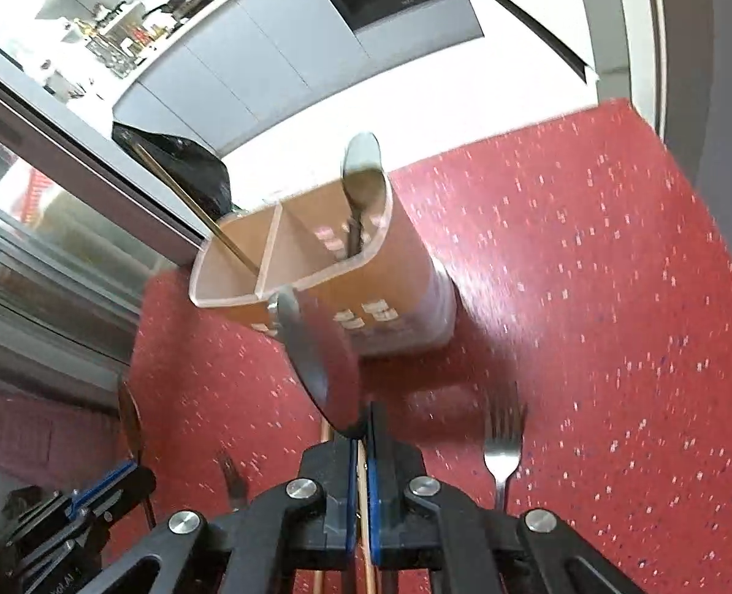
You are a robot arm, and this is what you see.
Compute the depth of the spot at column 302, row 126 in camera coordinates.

174.6 cm

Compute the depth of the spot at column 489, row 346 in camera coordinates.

27.3 cm

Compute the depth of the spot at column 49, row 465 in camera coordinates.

88.7 cm

